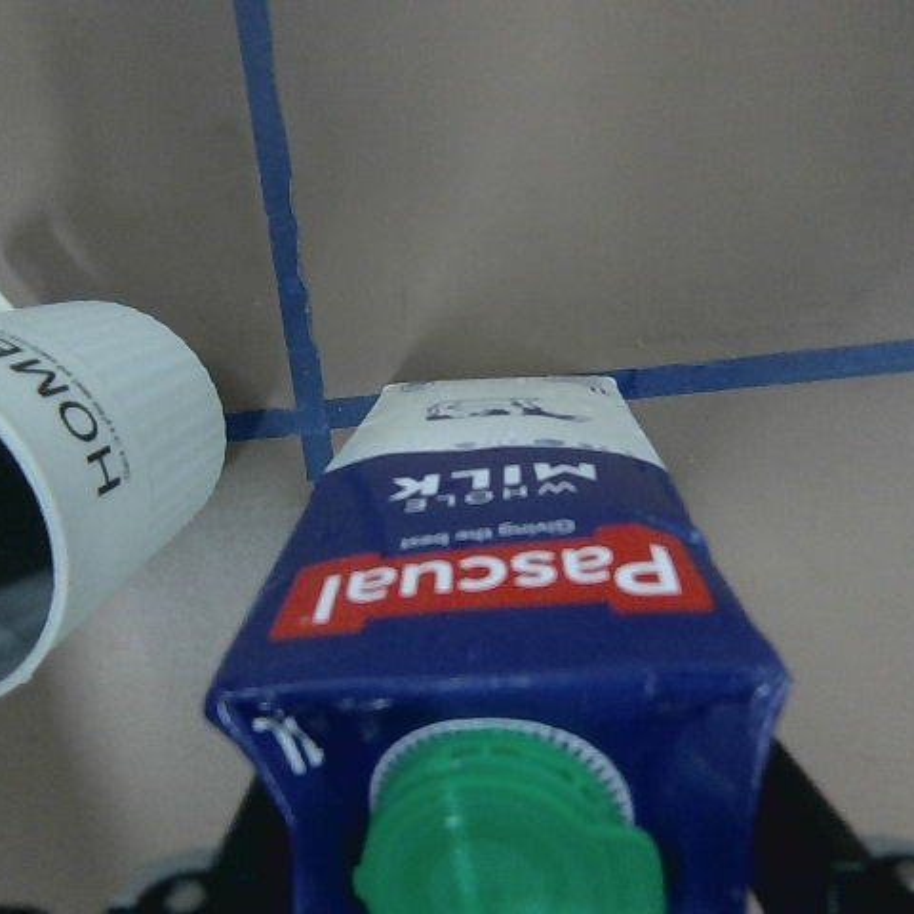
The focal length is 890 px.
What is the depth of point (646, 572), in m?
0.122
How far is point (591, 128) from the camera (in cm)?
26.3
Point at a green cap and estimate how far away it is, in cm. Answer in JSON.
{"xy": [494, 823], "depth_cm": 9.8}
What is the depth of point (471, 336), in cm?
28.1
